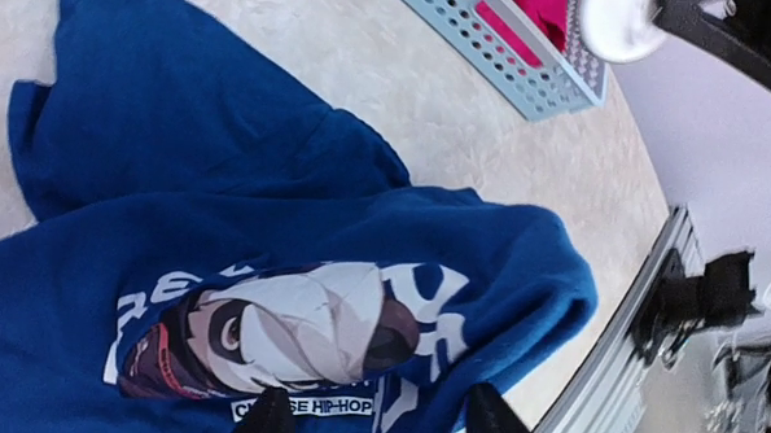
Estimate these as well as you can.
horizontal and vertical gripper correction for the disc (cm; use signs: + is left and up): -7.1, 8.4
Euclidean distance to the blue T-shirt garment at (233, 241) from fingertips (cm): 15.0
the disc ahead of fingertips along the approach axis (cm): 5.9
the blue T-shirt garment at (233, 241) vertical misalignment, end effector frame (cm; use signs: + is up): -4.0
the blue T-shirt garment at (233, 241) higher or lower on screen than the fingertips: higher
